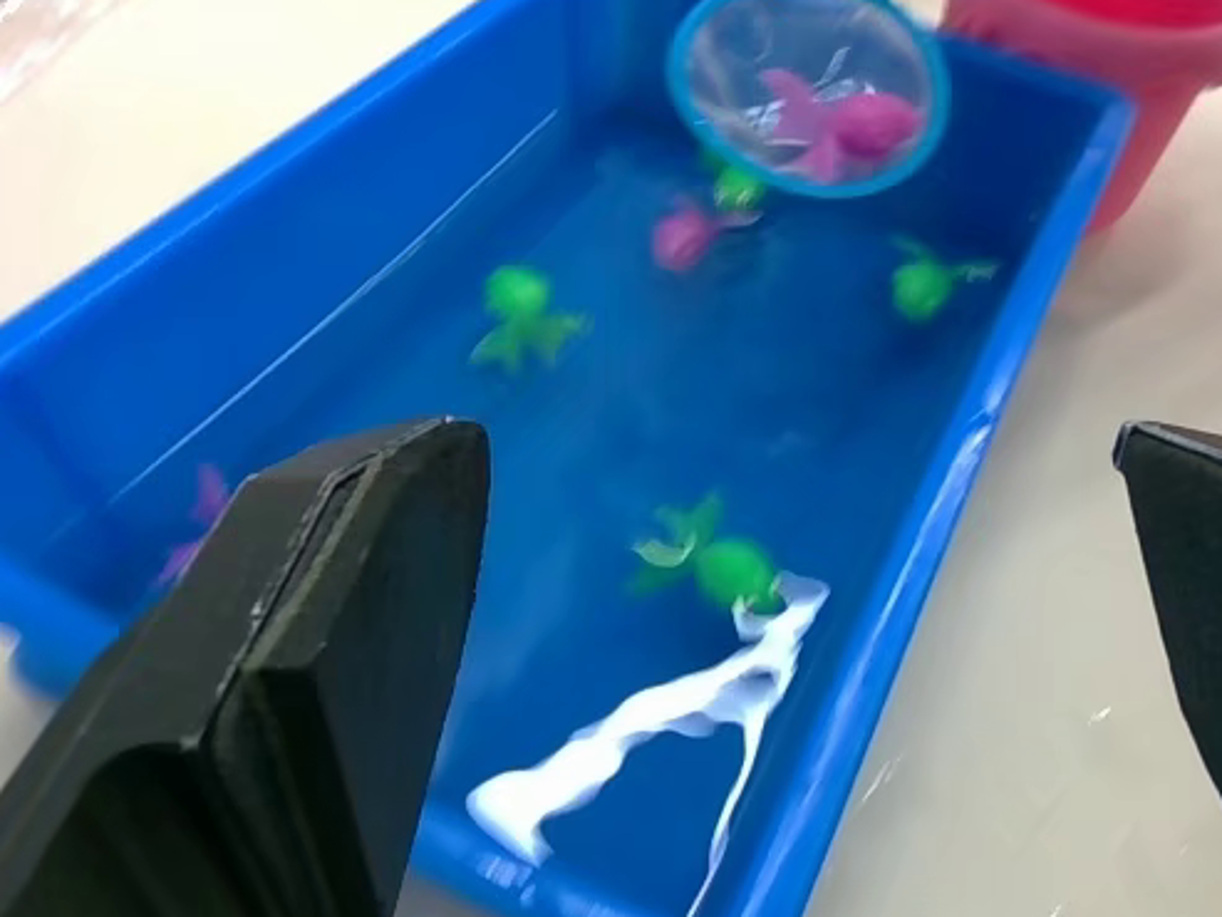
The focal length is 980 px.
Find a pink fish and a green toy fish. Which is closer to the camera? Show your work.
Pink fish: pixel (685, 231), depth ≈ 32.6 cm
Green toy fish: pixel (514, 293), depth ≈ 28.8 cm
Compare the depths: 28.8 < 32.6
Closer to the camera: green toy fish
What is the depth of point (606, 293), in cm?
31.1
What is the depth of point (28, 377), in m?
0.192
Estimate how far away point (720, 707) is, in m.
0.229
